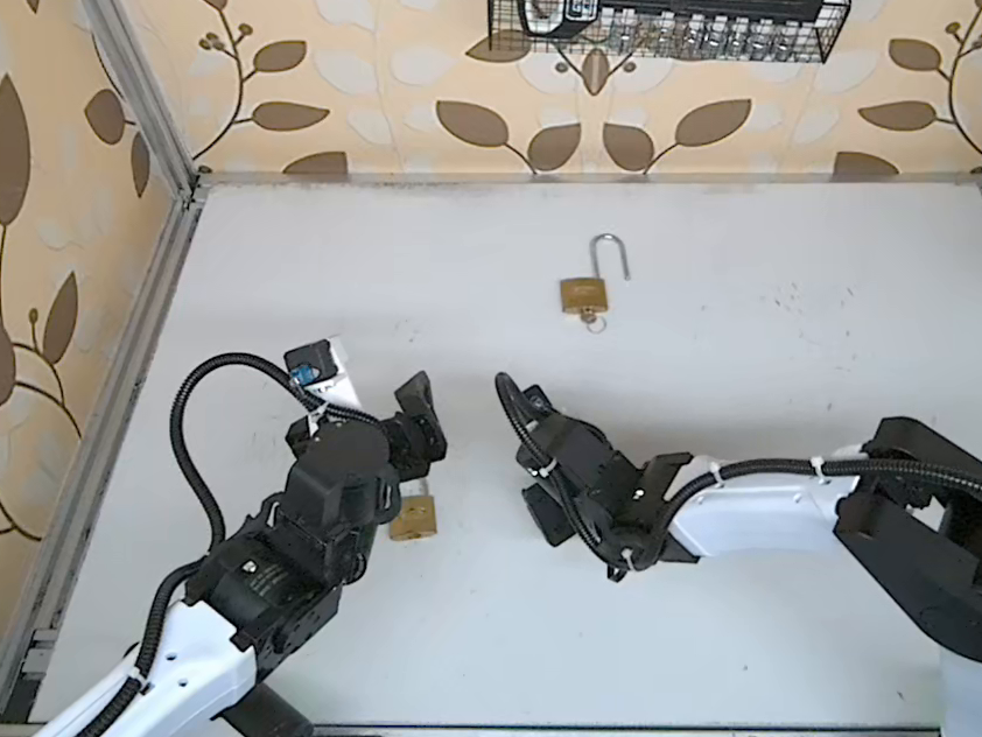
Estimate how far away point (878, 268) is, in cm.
112.4
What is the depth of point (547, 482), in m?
0.717
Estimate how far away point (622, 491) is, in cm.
73.1
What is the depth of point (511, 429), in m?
0.703
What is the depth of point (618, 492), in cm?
72.8
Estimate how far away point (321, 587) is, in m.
0.603
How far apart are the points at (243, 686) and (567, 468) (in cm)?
28.7
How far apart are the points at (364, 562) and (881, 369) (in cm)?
68.0
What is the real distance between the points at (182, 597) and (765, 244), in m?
0.830
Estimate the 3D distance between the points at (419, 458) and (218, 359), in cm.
18.1
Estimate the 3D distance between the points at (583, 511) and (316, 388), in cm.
23.9
